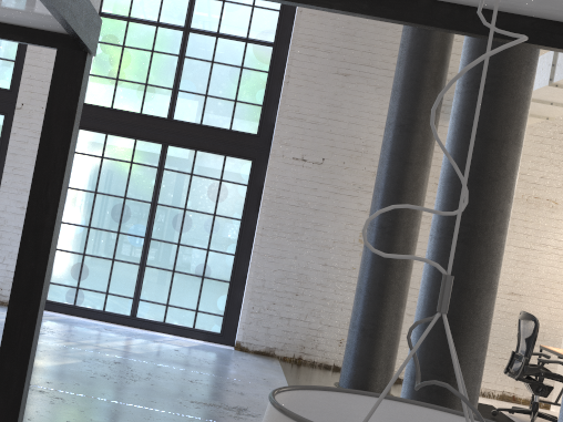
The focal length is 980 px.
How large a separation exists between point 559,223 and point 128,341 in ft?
16.7

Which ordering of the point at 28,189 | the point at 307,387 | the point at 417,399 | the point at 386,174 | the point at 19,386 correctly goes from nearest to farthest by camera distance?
the point at 307,387 < the point at 19,386 < the point at 417,399 < the point at 386,174 < the point at 28,189

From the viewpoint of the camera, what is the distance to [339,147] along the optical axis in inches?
450

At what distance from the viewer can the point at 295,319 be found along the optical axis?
1140 centimetres

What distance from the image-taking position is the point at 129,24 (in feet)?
38.1

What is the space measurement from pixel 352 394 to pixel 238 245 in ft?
34.2

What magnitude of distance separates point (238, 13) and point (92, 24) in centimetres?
711

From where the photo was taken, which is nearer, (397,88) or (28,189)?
(397,88)

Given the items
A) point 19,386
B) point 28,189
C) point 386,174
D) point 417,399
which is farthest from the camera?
point 28,189

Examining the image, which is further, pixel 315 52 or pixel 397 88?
pixel 315 52

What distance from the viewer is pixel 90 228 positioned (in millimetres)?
11581

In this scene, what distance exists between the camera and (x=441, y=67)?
10.1 metres

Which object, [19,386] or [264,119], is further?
[264,119]

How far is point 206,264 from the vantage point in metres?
11.7

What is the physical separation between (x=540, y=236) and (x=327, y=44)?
3.26m

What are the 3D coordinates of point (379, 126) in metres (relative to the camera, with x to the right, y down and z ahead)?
(1.12, -0.97, 11.47)

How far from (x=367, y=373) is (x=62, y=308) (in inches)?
148

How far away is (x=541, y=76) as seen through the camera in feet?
27.2

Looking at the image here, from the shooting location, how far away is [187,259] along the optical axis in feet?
38.2

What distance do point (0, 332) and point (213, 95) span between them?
3985 mm

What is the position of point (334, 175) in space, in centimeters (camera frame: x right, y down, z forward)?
(60, -41, 1143)

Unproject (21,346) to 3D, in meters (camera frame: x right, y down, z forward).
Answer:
(-1.30, 0.68, 4.83)

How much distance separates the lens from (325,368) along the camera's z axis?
11.3 m
